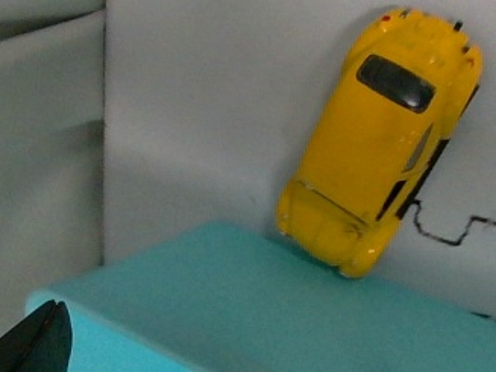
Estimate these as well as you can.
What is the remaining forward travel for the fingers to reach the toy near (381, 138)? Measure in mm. 110 mm in the pointing direction.
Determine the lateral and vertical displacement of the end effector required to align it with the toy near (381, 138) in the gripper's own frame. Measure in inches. Go 1.4 in right and 0.9 in down.
